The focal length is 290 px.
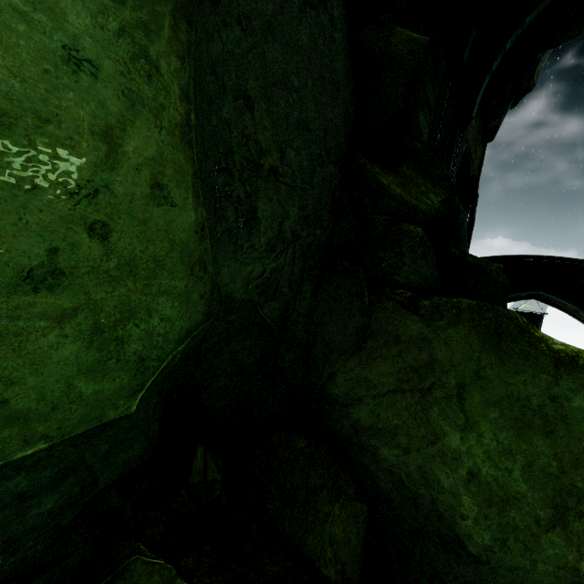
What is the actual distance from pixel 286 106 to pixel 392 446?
385cm

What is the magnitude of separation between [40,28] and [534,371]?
4523 millimetres

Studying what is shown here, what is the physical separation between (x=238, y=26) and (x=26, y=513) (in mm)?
4155

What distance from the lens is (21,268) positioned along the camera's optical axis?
3.97 ft

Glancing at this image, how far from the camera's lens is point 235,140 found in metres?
2.77

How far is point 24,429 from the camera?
1349 millimetres

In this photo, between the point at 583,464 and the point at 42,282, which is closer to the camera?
the point at 42,282

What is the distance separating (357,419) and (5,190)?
343 cm

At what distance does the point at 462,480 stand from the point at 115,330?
126 inches

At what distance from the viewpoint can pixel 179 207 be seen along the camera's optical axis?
1.68 meters

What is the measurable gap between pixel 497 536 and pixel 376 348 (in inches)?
77.0

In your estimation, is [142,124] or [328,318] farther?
[328,318]

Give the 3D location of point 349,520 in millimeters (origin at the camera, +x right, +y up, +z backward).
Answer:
(562, -2215, -2830)

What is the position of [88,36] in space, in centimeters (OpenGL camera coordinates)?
(-79, 99, -113)

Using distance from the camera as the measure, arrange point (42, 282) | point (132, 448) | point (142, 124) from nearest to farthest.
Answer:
point (42, 282) → point (142, 124) → point (132, 448)

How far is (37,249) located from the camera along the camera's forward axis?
1.22 meters

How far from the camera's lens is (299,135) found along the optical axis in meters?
3.43

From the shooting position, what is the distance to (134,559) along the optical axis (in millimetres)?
2047

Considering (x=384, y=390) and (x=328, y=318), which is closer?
(x=384, y=390)

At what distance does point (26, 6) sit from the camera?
995mm

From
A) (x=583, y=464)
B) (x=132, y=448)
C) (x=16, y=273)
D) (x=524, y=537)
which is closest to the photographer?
(x=16, y=273)

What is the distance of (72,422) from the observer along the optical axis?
4.88 ft

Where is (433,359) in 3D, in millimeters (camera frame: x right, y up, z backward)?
(1631, -771, -3355)
